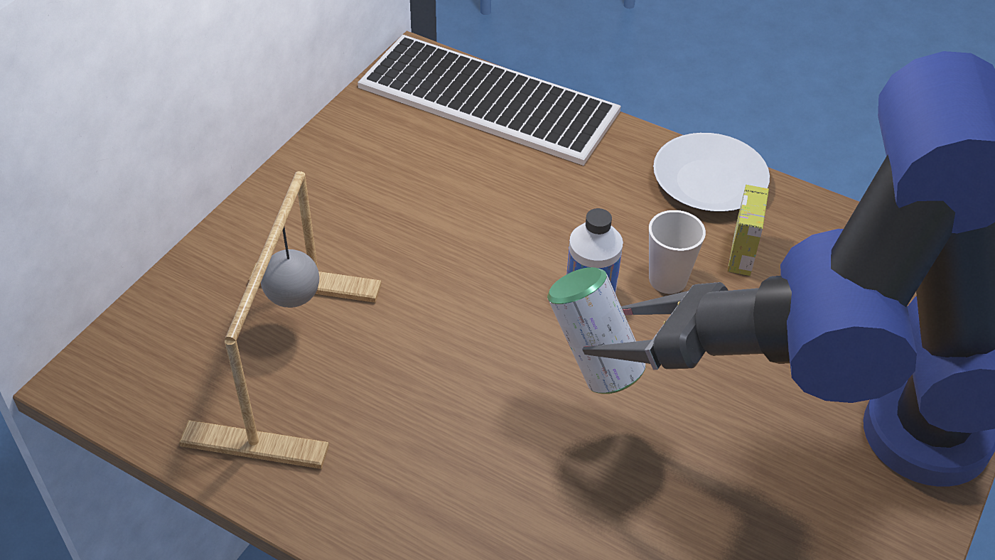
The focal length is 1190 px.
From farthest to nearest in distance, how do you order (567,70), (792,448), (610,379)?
(567,70) > (792,448) > (610,379)

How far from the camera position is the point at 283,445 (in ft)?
4.275

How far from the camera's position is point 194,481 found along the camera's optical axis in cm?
128.4

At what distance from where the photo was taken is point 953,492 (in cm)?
129.2

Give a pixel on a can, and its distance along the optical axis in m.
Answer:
[594,325], 1.217 m

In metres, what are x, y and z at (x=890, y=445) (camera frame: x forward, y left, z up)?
(1.293, -0.425, -0.179)

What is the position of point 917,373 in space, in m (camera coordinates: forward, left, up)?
(1.221, -0.429, -0.096)

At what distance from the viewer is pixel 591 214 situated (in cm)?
138.5

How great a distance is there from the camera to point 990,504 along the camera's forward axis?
214.2 centimetres

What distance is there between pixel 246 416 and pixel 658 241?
518 mm

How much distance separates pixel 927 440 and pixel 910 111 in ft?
1.431

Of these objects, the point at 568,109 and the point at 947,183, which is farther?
the point at 568,109

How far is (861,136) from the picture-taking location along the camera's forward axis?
2813mm

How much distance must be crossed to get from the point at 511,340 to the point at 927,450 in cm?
48.0

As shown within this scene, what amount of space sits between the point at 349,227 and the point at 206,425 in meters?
0.347

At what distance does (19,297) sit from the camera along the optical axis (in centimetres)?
130.1

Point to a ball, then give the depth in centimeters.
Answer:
(291, 278), 133.2 centimeters

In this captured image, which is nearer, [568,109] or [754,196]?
[754,196]

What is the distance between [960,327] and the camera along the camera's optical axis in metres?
1.146
